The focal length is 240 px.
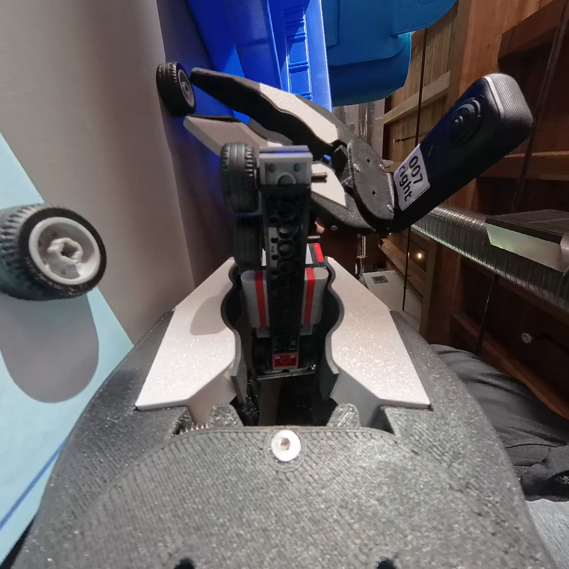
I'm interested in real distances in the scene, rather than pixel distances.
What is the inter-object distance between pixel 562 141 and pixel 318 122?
12.307ft

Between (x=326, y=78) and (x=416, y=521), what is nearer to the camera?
(x=416, y=521)

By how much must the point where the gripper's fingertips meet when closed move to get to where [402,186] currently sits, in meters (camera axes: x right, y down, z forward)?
(0.095, -0.064, 0.041)

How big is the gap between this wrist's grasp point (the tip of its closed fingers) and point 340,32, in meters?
0.471

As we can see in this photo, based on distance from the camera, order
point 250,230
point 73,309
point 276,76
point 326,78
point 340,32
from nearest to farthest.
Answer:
point 73,309, point 250,230, point 276,76, point 326,78, point 340,32

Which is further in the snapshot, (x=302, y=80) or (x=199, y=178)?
(x=302, y=80)

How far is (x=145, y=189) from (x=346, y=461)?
11.2 cm

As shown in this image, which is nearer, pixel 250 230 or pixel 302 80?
pixel 250 230

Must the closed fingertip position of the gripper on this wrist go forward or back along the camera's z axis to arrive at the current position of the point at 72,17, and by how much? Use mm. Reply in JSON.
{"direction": "back", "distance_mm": 81}

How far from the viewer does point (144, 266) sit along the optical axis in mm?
91

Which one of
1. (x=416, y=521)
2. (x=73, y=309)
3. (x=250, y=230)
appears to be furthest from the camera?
(x=250, y=230)

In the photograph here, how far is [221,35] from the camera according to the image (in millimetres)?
160

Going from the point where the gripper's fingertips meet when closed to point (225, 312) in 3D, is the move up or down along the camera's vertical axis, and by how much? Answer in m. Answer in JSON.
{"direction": "down", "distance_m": 0.027}

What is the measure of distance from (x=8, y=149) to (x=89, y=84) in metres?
0.040

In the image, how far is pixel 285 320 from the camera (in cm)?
11.1

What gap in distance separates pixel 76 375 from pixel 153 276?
4.4cm

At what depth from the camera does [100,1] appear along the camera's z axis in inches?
3.24

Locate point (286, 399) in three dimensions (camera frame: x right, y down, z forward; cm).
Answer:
(0.3, 16.1, 33.6)

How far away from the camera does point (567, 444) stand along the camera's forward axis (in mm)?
228

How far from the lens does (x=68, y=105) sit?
67 mm

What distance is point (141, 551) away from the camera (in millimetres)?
38

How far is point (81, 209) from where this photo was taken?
2.69 inches

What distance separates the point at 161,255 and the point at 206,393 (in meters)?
0.065

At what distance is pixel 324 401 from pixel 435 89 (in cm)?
552.9

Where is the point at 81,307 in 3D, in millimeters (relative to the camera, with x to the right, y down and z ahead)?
(-55, 6, 65)

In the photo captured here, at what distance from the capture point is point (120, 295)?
0.260ft

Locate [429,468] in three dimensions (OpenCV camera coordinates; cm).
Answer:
(2.9, 3.6, 4.7)
